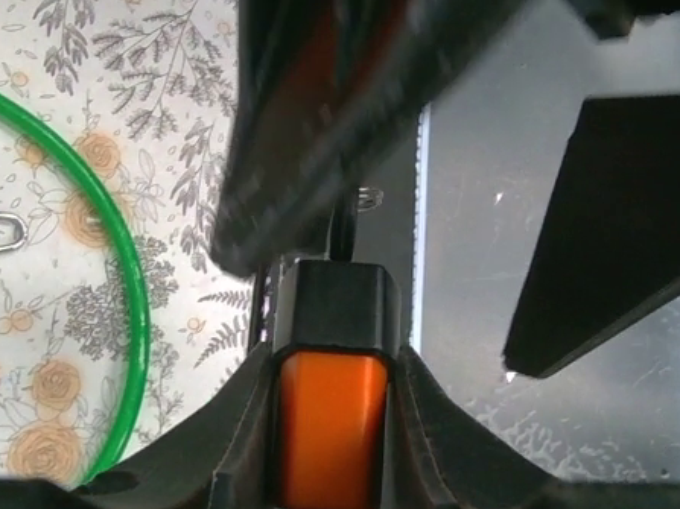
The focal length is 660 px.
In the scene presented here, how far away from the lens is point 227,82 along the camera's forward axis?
478 mm

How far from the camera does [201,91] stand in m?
0.467

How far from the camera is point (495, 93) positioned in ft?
1.973

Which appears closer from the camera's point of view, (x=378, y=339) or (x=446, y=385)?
(x=378, y=339)

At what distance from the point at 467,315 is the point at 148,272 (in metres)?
0.254

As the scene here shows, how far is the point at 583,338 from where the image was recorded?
0.154m

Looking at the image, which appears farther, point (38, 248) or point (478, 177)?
point (478, 177)

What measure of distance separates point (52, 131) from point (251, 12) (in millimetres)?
353

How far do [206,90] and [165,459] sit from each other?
1.375 ft

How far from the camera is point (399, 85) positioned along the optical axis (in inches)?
3.35

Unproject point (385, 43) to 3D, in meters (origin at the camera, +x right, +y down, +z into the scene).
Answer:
(0.006, -0.027, 0.084)

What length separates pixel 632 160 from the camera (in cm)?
16.1

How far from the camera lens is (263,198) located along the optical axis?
0.319 feet

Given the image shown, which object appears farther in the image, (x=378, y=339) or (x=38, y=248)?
(x=38, y=248)

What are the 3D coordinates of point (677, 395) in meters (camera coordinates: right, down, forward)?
(0.330, 0.138, 0.630)

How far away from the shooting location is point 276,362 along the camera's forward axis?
11.3 centimetres

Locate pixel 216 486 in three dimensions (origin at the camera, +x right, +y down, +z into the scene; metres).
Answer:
(-0.013, 0.025, 0.071)

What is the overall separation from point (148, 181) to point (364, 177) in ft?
1.201

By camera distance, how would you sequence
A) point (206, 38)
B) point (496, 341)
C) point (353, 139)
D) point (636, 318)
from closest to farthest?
point (353, 139)
point (636, 318)
point (206, 38)
point (496, 341)

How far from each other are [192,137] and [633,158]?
1.143ft

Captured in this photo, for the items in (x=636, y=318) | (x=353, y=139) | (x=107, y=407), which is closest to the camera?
(x=353, y=139)

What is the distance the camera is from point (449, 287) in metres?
0.527

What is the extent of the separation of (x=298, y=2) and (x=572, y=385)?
0.532m
